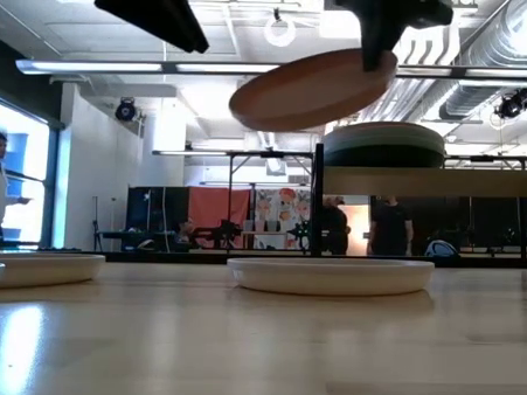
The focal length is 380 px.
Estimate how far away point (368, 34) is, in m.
0.44
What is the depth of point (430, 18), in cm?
47.9
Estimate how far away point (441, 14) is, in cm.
45.1
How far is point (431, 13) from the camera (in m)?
0.48
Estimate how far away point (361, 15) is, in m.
0.44
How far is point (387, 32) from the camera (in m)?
0.43
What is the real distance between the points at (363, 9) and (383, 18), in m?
0.03
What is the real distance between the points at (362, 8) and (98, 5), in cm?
27.8
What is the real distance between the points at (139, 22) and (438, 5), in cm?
33.3
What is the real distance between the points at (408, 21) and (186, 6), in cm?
24.5
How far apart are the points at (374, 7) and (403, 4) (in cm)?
3.6
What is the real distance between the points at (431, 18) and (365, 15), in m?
0.10
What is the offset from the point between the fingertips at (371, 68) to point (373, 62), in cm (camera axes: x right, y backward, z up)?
0.1, 1.0, 0.3
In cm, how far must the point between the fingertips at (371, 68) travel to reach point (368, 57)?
1.2
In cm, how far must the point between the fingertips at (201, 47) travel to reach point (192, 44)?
1.7
